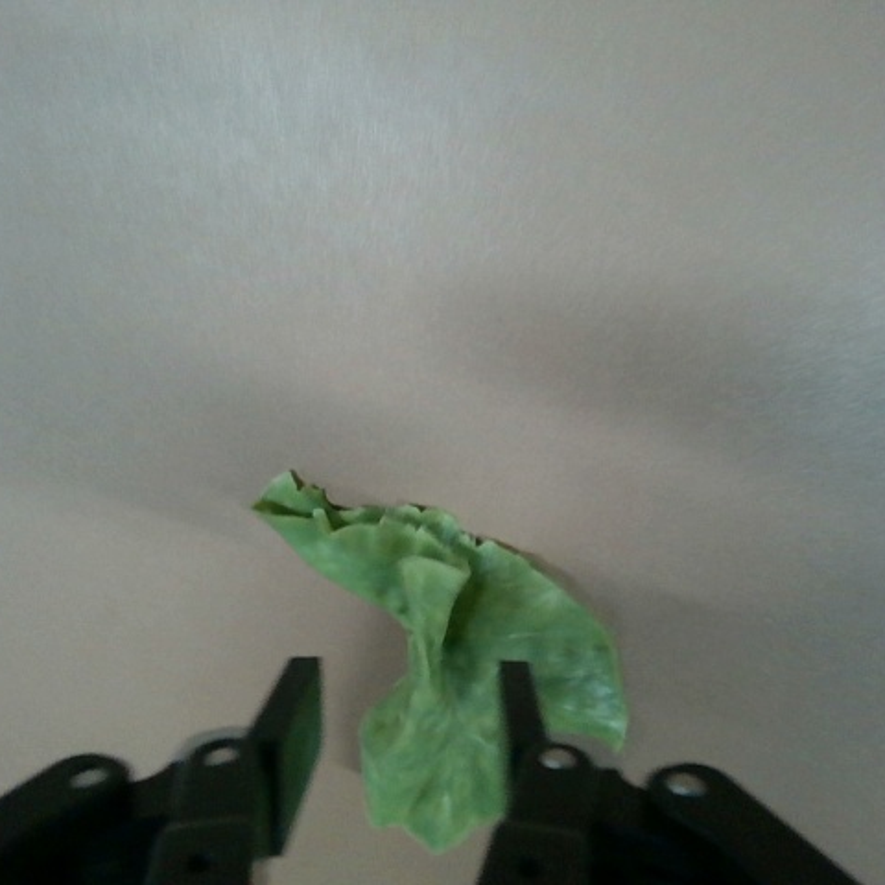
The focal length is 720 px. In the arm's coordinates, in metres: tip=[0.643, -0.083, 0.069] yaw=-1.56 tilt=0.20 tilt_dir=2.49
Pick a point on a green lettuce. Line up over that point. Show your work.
Green lettuce: at (472, 603)
Where the gripper would land: (440, 608)
Offset right in the image ≈ 0.009 m
Offset up in the image ≈ -0.003 m
Image right, in the arm's axes = (cos(yaw), sin(yaw)) = (cos(-1.56), sin(-1.56)) = (0.011, -1.000)
Image up, in the arm's axes = (-sin(yaw), cos(yaw)) = (1.000, 0.011)
Move = offset right × image right + offset up × image up = 0.009 × (0.011, -1.000) + (-0.003) × (1.000, 0.011) = (-0.003, -0.009) m
Goal = tip + move = (0.643, -0.083) + (-0.003, -0.009) = (0.640, -0.092) m
Length of the move = √((-0.003)² + (-0.009)²) = 0.009 m
Lined up before the move (within 0.02 m)? 0.009 < 0.02, so yes
